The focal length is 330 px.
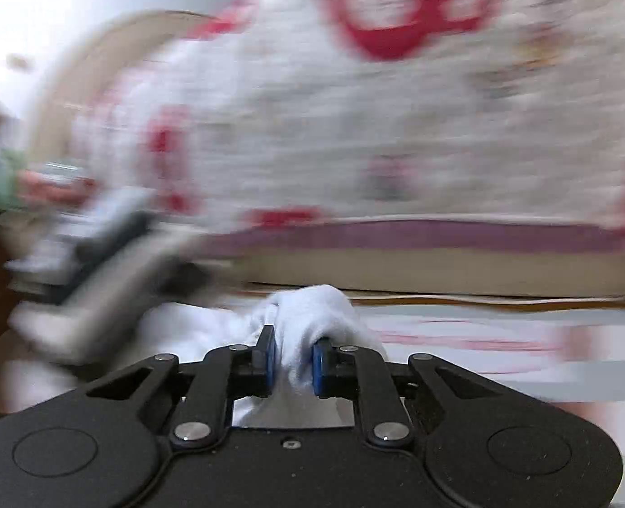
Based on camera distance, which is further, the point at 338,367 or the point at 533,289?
the point at 533,289

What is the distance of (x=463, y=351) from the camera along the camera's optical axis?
0.373 metres

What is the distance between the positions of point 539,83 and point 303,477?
440mm

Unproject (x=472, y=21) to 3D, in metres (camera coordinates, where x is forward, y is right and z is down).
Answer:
(0.297, 0.197, -0.277)

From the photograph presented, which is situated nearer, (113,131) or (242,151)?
(242,151)

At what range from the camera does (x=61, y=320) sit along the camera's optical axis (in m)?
0.393

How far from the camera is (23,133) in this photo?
2.971 feet

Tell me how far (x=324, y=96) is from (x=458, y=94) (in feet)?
0.622

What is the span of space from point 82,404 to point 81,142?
109.3 centimetres

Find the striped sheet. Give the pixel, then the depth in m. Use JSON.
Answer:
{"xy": [499, 351], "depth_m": 0.351}

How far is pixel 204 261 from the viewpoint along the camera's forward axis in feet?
2.129

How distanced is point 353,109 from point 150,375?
0.442 metres

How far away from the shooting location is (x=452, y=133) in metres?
0.388

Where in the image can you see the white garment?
[318, 311]

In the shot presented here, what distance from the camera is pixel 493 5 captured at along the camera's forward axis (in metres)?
0.271

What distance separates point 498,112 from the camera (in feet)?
1.123

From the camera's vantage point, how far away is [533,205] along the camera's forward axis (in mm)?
378

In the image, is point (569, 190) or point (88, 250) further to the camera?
point (88, 250)

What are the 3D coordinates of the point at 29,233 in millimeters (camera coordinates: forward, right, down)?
(774, -883, -69)
